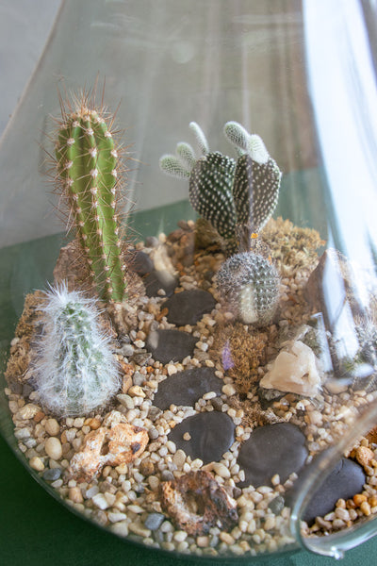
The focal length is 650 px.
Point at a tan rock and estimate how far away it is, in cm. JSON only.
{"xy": [108, 448], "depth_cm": 32.6}
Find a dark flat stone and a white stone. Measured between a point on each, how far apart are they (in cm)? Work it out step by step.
Dark flat stone: at (331, 489), depth ≈ 31.1 cm
White stone: at (294, 371), depth ≈ 32.9 cm
Gap across the image ≈ 5.6 cm
Depth gap = 32.9 − 31.1 = 1.8 cm
Straight-line distance = √(gap across the image² + depth gap²) = √(5.6² + 1.8²) = 5.9 cm
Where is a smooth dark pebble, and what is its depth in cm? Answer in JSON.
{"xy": [187, 388], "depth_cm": 35.1}
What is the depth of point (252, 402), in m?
0.340
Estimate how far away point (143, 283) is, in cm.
42.0
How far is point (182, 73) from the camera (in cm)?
37.1
